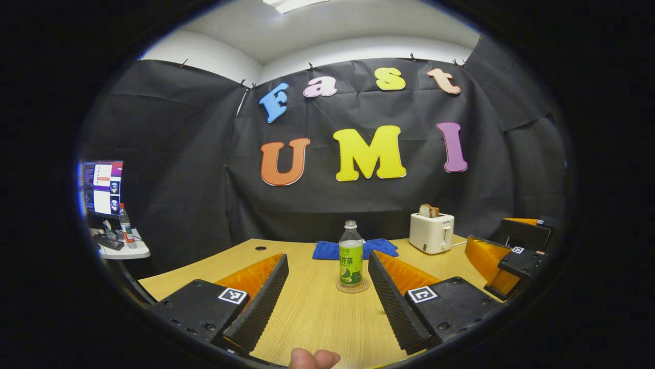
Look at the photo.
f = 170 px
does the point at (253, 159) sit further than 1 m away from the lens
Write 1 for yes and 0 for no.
0
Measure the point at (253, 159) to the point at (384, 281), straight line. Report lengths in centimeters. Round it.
93 cm
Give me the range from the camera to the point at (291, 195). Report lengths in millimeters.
782 mm
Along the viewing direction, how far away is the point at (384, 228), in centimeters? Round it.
70 cm
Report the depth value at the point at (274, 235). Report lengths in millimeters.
808 mm
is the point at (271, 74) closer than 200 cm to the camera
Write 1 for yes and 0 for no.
1
